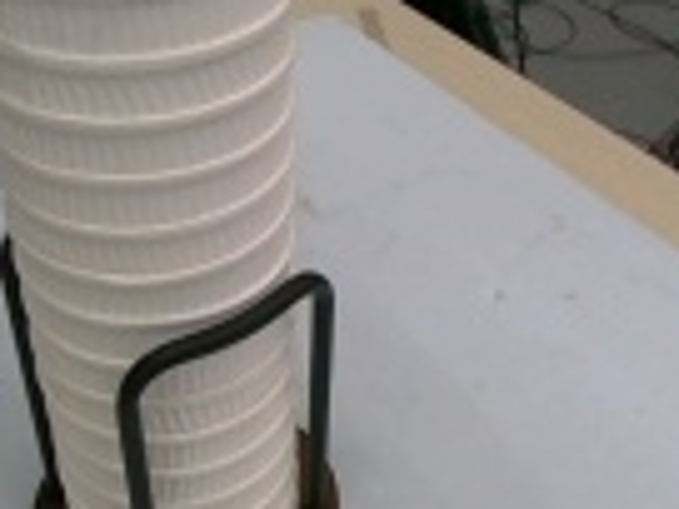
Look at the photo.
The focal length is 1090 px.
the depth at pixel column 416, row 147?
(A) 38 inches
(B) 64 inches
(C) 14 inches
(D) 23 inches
D
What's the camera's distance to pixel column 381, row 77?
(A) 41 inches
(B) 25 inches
B
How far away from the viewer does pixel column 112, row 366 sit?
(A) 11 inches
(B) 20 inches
A
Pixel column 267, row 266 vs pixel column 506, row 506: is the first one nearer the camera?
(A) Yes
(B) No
A
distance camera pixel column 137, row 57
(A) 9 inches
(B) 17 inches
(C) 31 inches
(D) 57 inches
A
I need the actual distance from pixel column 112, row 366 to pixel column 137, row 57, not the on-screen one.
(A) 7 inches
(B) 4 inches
B
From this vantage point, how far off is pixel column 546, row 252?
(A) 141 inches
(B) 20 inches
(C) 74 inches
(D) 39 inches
B
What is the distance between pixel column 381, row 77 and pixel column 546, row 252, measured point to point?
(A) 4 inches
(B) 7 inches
B
